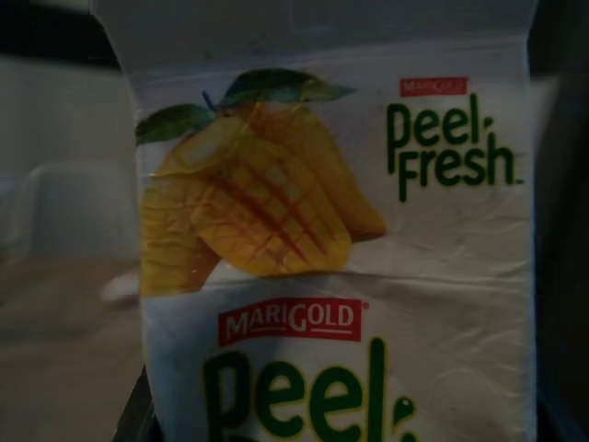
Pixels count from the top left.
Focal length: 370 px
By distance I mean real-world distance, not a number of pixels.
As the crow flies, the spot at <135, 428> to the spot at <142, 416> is 0.5 cm.
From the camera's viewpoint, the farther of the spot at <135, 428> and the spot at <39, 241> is the spot at <39, 241>.
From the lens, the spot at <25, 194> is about 85.6 cm away.
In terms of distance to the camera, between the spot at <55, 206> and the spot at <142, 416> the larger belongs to the spot at <55, 206>.
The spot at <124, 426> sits 6.7 cm from the camera.
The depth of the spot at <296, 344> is 6.5 cm.
